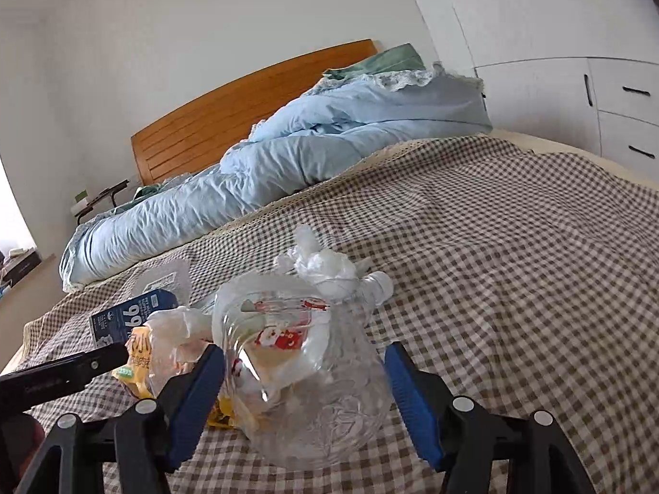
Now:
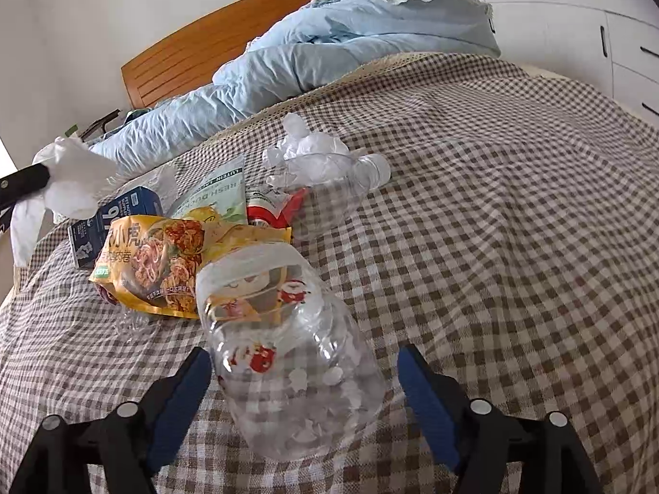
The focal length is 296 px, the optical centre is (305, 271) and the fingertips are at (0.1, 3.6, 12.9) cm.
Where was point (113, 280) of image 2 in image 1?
[137, 382]
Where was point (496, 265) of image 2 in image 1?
[483, 381]
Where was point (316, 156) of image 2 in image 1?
[326, 275]
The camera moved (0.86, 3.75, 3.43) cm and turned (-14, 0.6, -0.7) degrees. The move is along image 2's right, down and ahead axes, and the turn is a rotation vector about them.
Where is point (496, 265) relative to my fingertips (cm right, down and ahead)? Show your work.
Match in image 1: (483, 381)
Lens distortion: too large to triangulate
Estimated depth ≈ 14.5 cm
Right of the camera ≈ 11.0 cm
Down from the camera ≈ -0.3 cm
Offset = (right, down, depth) − fingertips = (11.0, -0.3, 14.5) − (0.1, 3.6, 12.9) = (10.9, -3.9, 1.6) cm
Between the fingers? no
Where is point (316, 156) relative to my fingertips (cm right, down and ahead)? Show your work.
Match in image 1: (326, 275)
Lens distortion: too large to triangulate
Estimated depth ≈ 26.9 cm
Right of the camera ≈ 1.1 cm
Down from the camera ≈ -11.0 cm
Offset = (right, down, depth) − fingertips = (1.1, -11.0, 26.9) − (0.1, 3.6, 12.9) = (1.0, -14.6, 14.0) cm
Between the fingers? no
